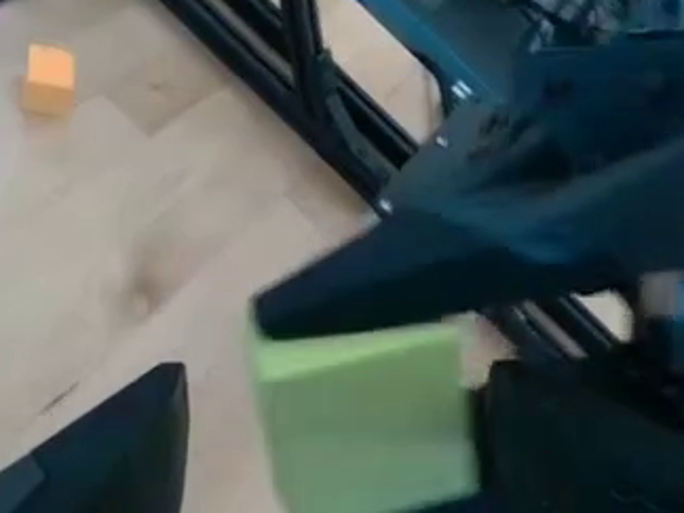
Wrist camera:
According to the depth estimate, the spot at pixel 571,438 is 8.3 centimeters from the camera.
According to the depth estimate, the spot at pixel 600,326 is 61.8 centimeters from the camera.
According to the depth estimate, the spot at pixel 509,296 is 11.0 centimeters from the camera.
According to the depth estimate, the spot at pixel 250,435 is 41.4 centimeters from the camera.
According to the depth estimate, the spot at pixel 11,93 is 43.9 centimeters from the camera.
